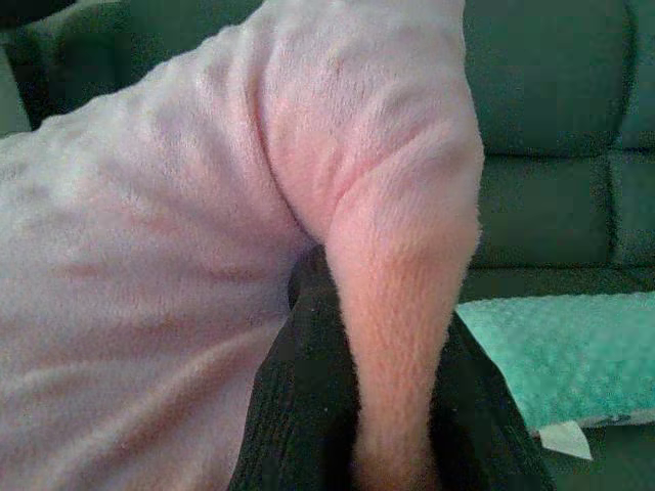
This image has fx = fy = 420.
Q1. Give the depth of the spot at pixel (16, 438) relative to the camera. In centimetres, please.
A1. roughly 7.8 centimetres

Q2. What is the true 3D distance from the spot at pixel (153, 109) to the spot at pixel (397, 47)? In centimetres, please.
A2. roughly 6.5 centimetres

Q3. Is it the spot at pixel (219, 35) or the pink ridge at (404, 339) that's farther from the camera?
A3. the spot at pixel (219, 35)

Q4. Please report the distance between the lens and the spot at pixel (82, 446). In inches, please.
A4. roughly 3.1 inches

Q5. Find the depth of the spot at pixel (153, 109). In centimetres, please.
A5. roughly 11.0 centimetres

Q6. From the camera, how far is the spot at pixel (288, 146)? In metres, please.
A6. roughly 0.093 metres

